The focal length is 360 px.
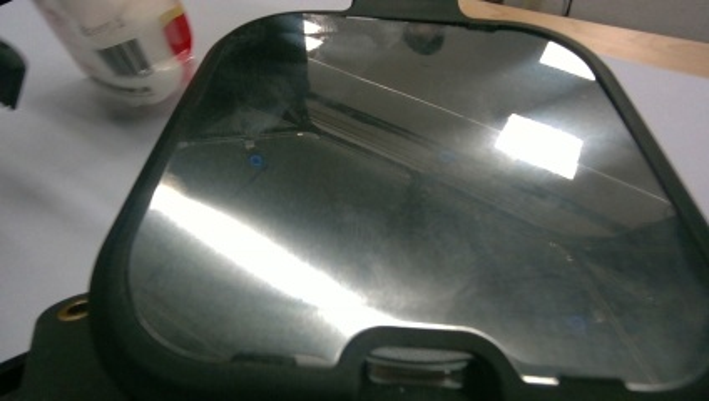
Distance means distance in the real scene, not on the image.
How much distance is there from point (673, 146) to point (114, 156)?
336 millimetres

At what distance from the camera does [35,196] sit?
209 mm

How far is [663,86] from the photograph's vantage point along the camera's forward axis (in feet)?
0.795

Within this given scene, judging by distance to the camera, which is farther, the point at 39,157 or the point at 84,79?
the point at 84,79

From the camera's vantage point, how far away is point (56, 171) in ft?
0.725

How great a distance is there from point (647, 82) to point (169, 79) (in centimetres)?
31.4

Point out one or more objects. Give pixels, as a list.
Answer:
- glossy dark lid [402,201]

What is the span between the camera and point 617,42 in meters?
0.316

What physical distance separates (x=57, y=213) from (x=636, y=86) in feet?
1.209

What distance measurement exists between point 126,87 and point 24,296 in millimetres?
125

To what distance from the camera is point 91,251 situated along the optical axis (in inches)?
7.30

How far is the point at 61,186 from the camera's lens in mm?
213

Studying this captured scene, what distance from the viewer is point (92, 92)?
0.881 feet

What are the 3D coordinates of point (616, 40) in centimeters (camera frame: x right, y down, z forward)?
(23.2, -14.1, 31.9)

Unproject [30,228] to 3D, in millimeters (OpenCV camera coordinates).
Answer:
(-175, 15, 196)

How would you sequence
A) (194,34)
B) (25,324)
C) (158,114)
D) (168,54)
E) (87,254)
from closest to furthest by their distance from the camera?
(25,324) → (87,254) → (168,54) → (158,114) → (194,34)

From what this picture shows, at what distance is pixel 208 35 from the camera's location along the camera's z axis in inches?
12.24
